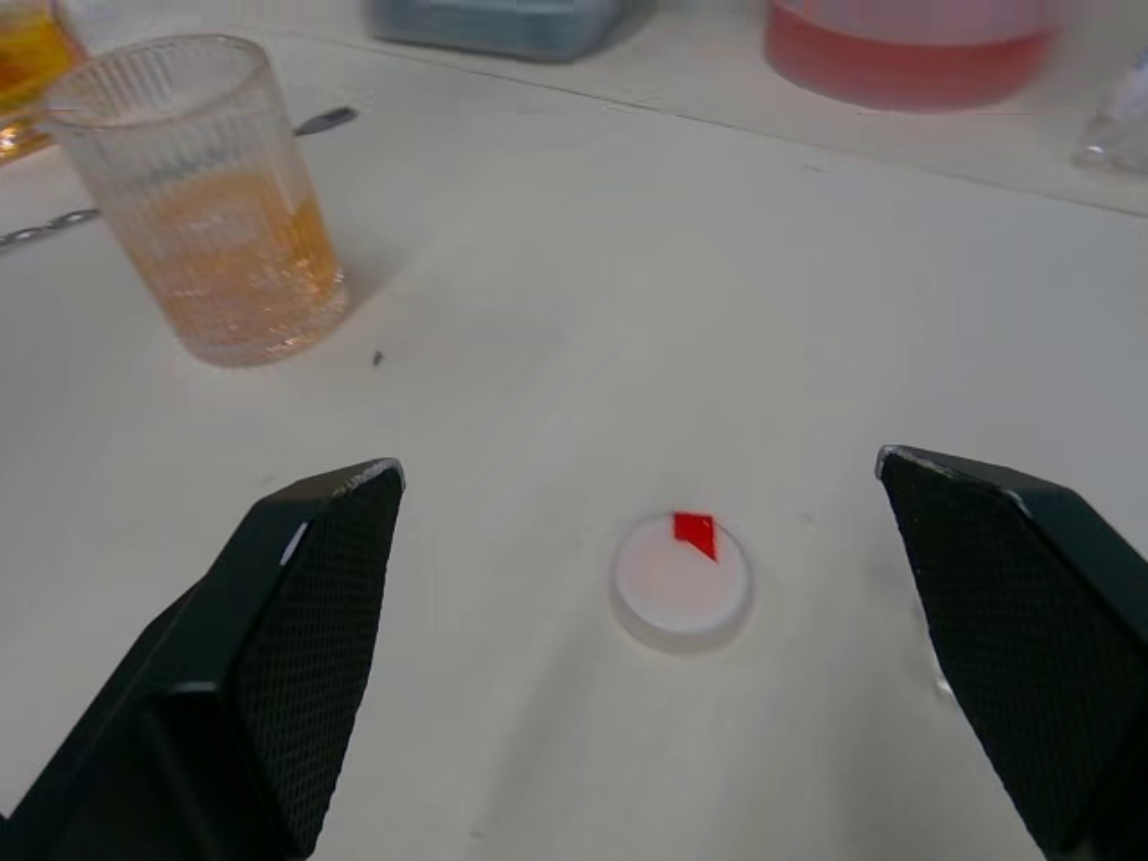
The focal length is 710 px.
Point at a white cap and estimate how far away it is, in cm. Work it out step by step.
Position in the image: (680, 578)
Edges: (610, 582), (752, 582)
Size in pixels = 752 - 610 = 142 px
True size ≈ 3.7 cm
Distance from the camera = focal length · true size / size in pixels = 710 · 3.7 / 142 = 18.5 cm
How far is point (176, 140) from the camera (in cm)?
19.9
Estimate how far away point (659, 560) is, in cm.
18.9
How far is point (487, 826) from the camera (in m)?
0.16
